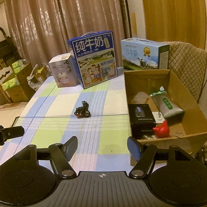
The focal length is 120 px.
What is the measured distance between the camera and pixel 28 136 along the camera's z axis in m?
0.45

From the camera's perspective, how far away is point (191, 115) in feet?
1.00

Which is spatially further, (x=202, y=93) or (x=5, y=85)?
(x=5, y=85)

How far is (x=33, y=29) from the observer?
4.244ft

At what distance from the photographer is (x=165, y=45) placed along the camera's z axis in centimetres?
50.3

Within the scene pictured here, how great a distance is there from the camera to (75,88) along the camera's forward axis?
0.68 metres

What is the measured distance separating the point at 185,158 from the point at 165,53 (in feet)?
2.04

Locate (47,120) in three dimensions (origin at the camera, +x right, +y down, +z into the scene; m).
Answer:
(-0.261, 0.076, 0.507)

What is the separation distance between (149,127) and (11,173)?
33.8 cm

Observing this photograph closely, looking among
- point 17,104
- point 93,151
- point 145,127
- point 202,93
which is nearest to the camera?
point 145,127

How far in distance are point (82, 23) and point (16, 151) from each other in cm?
153.6

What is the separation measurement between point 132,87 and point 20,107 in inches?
48.87

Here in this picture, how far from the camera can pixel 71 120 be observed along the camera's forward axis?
486mm

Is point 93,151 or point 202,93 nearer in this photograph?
point 93,151

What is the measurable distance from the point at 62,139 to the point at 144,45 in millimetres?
584

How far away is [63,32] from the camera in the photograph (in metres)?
1.32

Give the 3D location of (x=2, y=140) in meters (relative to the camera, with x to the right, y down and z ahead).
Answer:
(-0.144, 0.050, 0.118)

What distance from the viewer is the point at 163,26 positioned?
58.0 cm

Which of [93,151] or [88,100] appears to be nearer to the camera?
[93,151]

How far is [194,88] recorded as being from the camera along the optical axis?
0.73 meters

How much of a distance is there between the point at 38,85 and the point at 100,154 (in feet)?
3.87

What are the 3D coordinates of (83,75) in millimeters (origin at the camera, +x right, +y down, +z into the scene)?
(-104, -147, 603)

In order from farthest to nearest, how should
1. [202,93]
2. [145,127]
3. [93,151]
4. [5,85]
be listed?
[5,85], [202,93], [93,151], [145,127]
